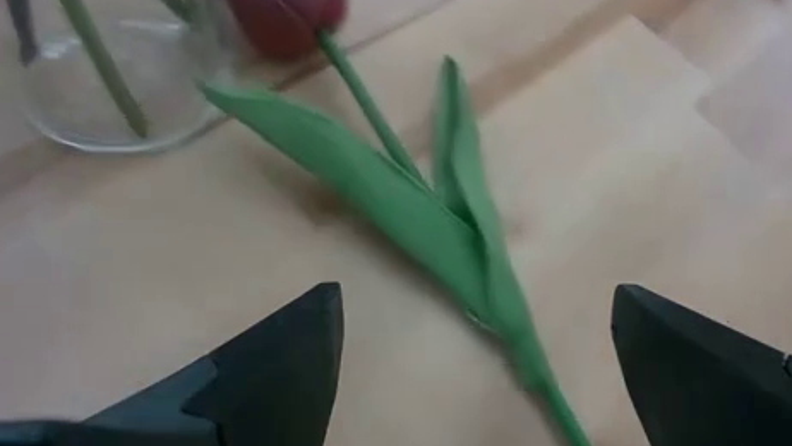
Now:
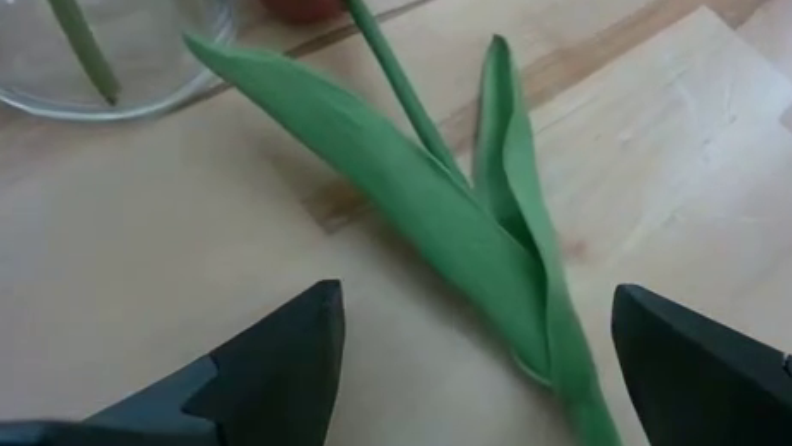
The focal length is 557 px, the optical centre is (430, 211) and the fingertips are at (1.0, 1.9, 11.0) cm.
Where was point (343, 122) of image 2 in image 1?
[324, 143]
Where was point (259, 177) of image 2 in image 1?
[259, 191]
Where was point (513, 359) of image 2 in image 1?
[464, 312]
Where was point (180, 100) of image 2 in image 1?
[195, 131]
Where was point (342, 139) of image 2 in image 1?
[324, 156]
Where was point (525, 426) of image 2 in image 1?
[482, 372]
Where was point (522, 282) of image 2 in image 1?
[468, 254]
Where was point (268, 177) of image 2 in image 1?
[266, 190]
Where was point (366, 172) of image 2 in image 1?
[344, 181]
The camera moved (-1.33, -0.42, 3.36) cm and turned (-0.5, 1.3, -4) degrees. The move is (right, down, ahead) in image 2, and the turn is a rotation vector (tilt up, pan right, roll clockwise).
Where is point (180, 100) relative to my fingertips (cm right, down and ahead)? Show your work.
In image 1: (195, 131)
Lens distortion: small
With the camera's turn undone = (195, 131) rotated by (0.5, -1.3, 4) degrees = (186, 108)
Parallax in y = 108 - 100 = 8 px, too small to triangulate
Depth by eye ≈ 14.0 cm
Right of the camera = (x - centre x) × depth / focal length = (180 - 430) × 14.0 / 557 = -6.3 cm
Down from the camera = (y - centre y) × depth / focal length = (100 - 211) × 14.0 / 557 = -2.8 cm
Offset = (right, down, depth) - fingertips = (-6.3, -2.8, 14.0) - (1.0, 1.9, 11.0) = (-7.3, -4.7, 3.0) cm
Would the fingertips close on that exact spot? no
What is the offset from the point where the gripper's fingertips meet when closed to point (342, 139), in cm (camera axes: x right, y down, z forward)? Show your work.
In image 1: (324, 156)
Lens distortion: small
With the camera's turn undone = (324, 156) rotated by (0.5, -1.3, 4) degrees = (315, 143)
Parallax in x = 315 - 342 = -27 px
Pixels from centre = 315 - 430 = -115 px
Depth = (focal length × move right - pixels from centre × move ahead) / parallax = (557 × (-1.33) - (-115) × 3.36) / (-27) = (-740.81 - (-386.4)) / (-27) = -354.41 / (-27) = 13.1 cm
Right of the camera = (x - centre x) × depth / focal length = (342 - 430) × 13.1 / 557 = -2.1 cm
Down from the camera = (y - centre y) × depth / focal length = (139 - 211) × 13.1 / 557 = -1.7 cm
Offset = (right, down, depth) - fingertips = (-2.1, -1.7, 13.1) - (1.0, 1.9, 11.0) = (-3.1, -3.6, 2.1) cm
Would the fingertips close on that exact spot? no
